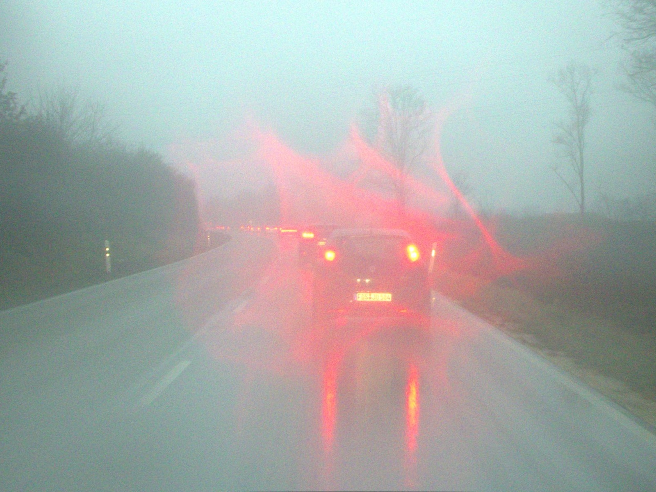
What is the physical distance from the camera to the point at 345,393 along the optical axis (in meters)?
18.6

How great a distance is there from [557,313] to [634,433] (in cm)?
1348

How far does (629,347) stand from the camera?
16.6m

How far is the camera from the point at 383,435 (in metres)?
18.6

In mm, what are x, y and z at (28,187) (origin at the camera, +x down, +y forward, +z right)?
(-1974, 48020, -10184)

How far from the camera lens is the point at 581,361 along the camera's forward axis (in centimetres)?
1568

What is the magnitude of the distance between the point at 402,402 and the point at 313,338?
145 cm

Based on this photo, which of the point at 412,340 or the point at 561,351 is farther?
the point at 412,340

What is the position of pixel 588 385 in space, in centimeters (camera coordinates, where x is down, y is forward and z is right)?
(131, 1324, 247)

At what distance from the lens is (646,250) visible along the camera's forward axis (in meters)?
34.6

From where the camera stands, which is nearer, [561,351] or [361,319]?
[561,351]

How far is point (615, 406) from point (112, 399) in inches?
170

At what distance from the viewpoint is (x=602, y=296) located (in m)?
36.2

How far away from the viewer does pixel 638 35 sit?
30883 millimetres

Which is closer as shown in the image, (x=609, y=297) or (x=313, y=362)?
(x=313, y=362)

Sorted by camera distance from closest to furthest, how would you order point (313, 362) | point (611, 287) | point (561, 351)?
point (561, 351) → point (313, 362) → point (611, 287)

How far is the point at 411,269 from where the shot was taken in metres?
18.7

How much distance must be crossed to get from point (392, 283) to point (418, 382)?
1.34 m

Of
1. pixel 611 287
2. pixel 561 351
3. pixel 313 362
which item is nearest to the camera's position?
pixel 561 351

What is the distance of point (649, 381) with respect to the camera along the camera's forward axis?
1350cm

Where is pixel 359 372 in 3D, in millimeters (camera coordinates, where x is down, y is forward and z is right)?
(1660, 18604, 423)

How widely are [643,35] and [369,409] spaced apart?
1525 cm

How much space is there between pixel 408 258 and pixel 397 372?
151 cm
